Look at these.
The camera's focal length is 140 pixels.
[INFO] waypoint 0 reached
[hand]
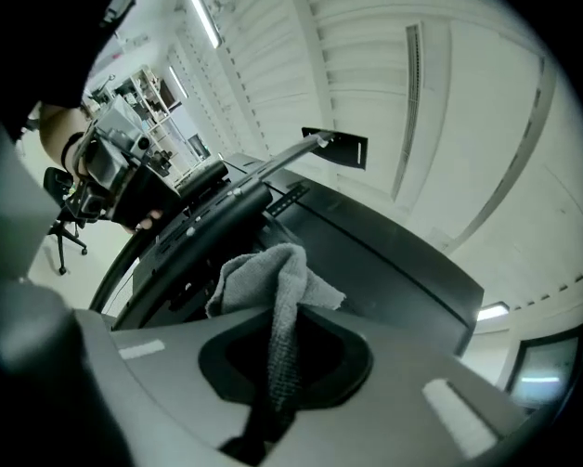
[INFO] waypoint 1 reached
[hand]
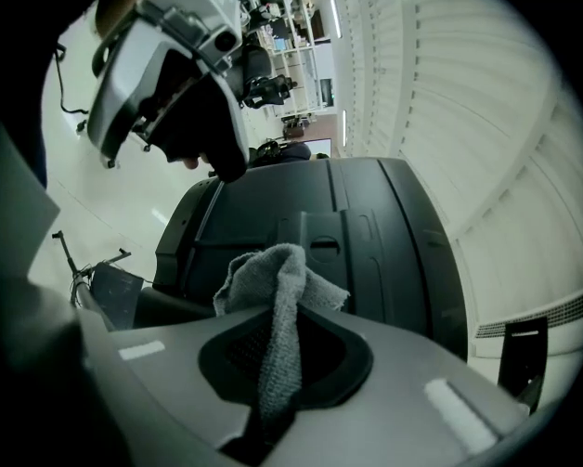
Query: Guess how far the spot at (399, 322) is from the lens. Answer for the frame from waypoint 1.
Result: I'd estimate 15.0 centimeters.
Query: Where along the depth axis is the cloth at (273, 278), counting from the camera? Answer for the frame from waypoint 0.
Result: Somewhere near 10.8 centimeters.
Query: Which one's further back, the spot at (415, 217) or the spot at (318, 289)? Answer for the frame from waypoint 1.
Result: The spot at (415, 217) is further.
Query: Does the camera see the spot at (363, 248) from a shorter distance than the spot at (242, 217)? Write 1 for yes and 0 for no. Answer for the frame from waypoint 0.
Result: 0
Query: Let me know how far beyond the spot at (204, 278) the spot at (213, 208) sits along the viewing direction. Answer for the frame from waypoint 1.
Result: Approximately 10.3 centimeters.
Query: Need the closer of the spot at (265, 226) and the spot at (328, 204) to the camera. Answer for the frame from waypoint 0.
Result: The spot at (265, 226), by the look of it.
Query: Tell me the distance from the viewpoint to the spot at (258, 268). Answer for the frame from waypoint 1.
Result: 11.0 centimeters, roughly.
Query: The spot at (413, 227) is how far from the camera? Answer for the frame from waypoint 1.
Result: About 21.9 centimeters.
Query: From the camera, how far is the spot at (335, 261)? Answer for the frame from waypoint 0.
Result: Roughly 25.1 centimeters from the viewpoint.
